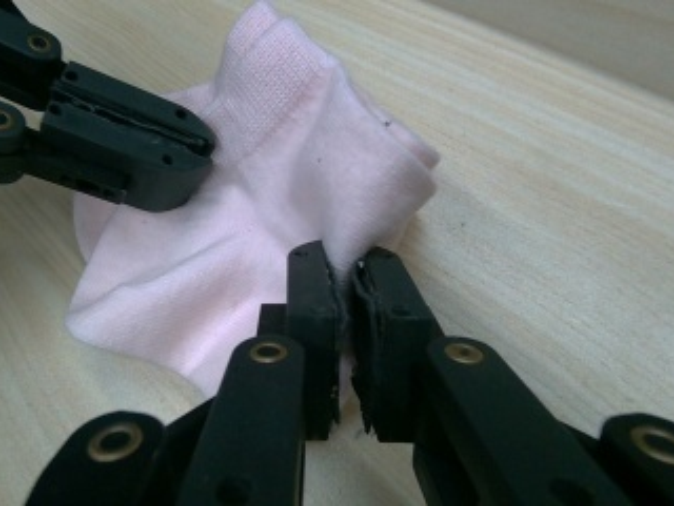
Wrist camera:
<question>In the actual world, point column 519, row 140 is how far from point column 140, row 159?
A. 105 millimetres
B. 215 millimetres</question>
<answer>A</answer>
<question>Does point column 140, row 159 lie farther from the camera than point column 519, row 140?
A. Yes
B. No</question>
<answer>B</answer>
<question>In terms of distance to the camera, which is greater: point column 291, row 49 or point column 474, row 450?
A. point column 291, row 49
B. point column 474, row 450</question>
<answer>A</answer>
<question>I want to know how far point column 344, row 49 is from the camera.
A. 328 millimetres
B. 161 millimetres</question>
<answer>B</answer>
